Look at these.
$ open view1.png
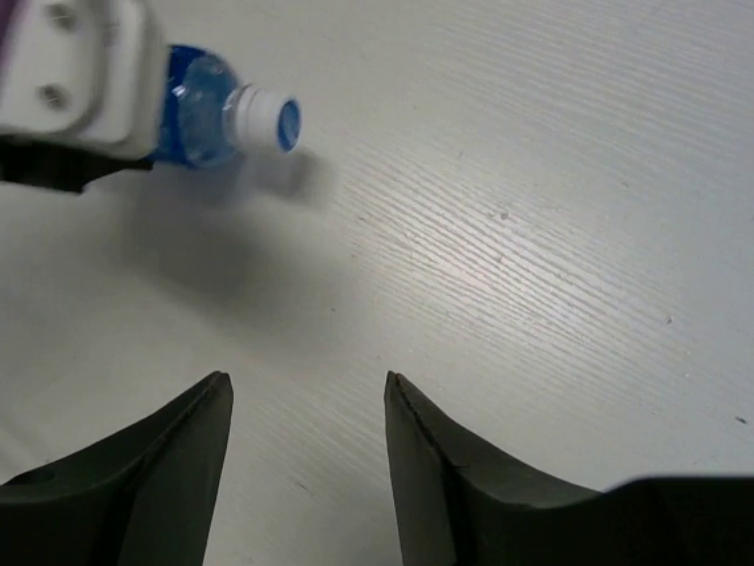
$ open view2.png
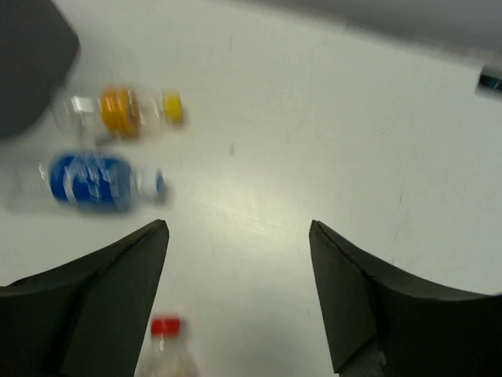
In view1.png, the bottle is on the left.
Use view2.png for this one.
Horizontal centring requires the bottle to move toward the right.
